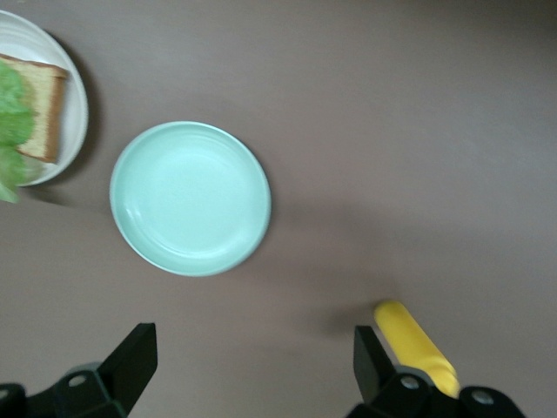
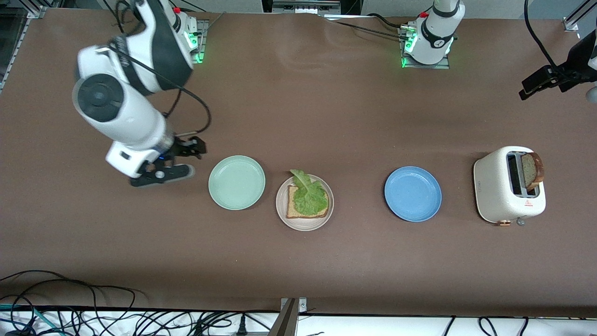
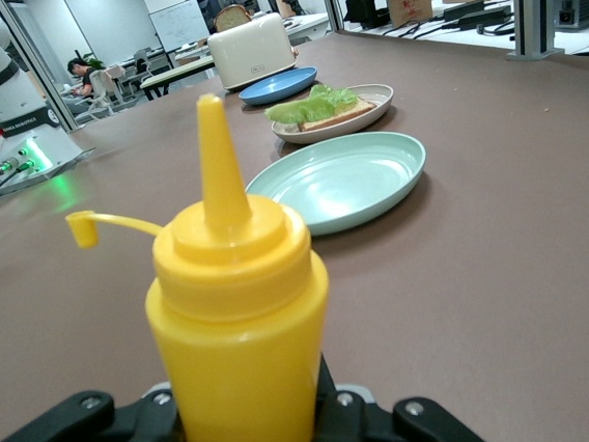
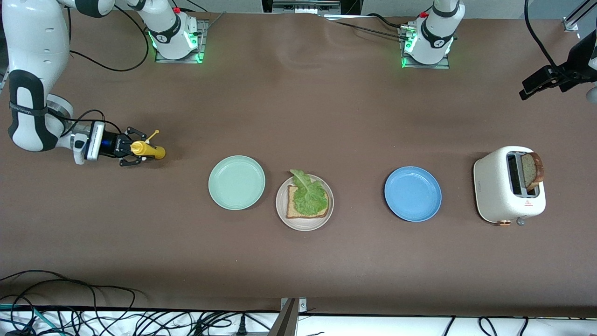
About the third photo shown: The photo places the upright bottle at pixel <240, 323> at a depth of 8.3 centimetres.
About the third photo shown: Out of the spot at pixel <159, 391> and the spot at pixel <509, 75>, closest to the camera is the spot at pixel <159, 391>.
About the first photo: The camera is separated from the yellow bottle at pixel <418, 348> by 38.8 centimetres.
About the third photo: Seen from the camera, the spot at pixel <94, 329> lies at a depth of 36.1 centimetres.
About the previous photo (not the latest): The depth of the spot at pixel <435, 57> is 81.3 centimetres.
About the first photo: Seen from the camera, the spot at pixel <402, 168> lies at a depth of 44.9 centimetres.
